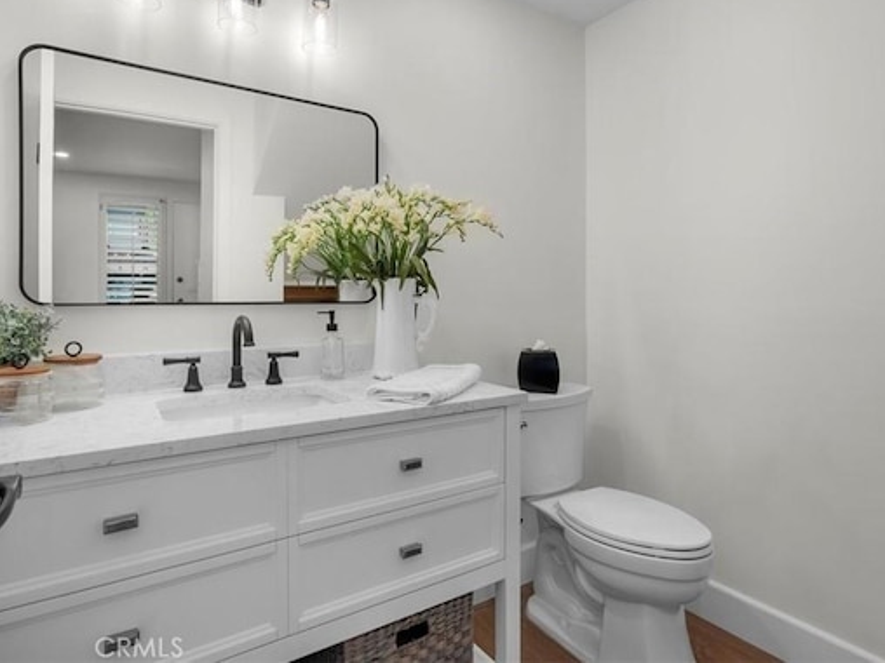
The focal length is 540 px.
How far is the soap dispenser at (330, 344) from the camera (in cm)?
173.2
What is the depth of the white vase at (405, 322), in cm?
168.2
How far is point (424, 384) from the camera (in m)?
1.421
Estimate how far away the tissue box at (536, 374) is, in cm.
204.5
